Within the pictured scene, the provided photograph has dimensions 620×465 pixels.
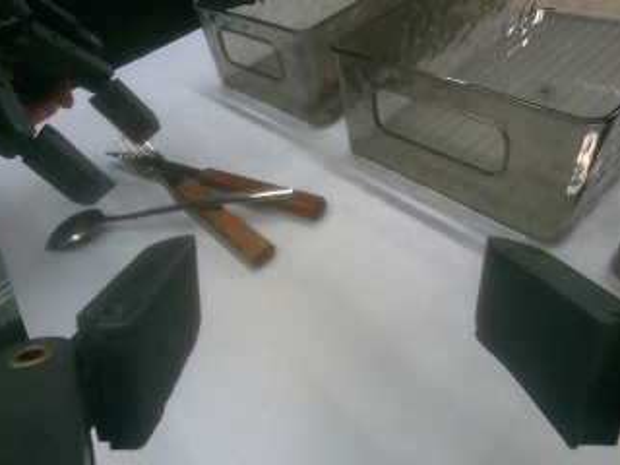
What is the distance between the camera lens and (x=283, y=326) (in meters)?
0.216

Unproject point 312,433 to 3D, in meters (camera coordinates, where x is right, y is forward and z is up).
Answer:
(0.001, 0.178, -0.085)

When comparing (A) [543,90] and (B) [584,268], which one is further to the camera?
(A) [543,90]

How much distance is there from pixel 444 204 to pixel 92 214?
0.783 feet

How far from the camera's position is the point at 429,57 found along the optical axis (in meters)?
0.318

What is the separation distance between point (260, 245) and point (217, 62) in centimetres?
23.1

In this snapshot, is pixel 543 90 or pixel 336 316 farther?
pixel 543 90

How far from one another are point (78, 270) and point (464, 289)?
236 millimetres

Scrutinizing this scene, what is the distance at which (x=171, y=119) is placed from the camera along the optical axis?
38.6 cm

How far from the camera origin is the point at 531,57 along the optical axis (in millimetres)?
340

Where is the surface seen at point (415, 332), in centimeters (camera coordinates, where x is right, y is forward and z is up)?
(5.0, 20.1, -4.7)

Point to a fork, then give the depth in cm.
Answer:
(210, 179), 29.4 cm

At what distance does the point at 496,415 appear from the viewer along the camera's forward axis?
170 mm

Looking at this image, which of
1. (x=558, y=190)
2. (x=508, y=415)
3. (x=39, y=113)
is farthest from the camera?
(x=39, y=113)

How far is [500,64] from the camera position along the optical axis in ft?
1.117

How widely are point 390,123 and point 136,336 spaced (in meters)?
0.277

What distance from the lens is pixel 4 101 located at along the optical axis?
0.633 ft

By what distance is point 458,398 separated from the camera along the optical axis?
177 mm
